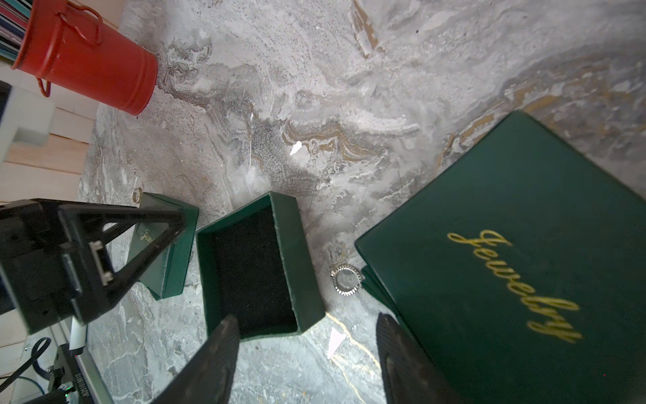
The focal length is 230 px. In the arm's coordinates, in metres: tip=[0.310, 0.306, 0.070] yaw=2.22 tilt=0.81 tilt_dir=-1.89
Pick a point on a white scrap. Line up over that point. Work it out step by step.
White scrap: at (335, 344)
Spot straight below the gripper: (357, 299)
Error right in the image ≈ -0.016 m
Error up in the image ≈ -0.027 m
Image right, in the arm's axes = (cos(yaw), sin(yaw)) = (cos(2.22), sin(2.22)) = (-0.605, 0.797)
Image up, in the arm's axes = (-sin(yaw), cos(yaw)) = (-0.797, -0.605)
Move = error right × image right + error up × image up = -0.016 × (-0.605, 0.797) + (-0.027) × (-0.797, -0.605) = (0.031, 0.004) m
Target = tip + move = (0.310, 0.306) + (0.031, 0.004) = (0.341, 0.310) m
Distance to move = √(0.031² + 0.004²) = 0.031 m
Lined up before moving (within 0.02 m)? 0.031 ≥ 0.02, so no
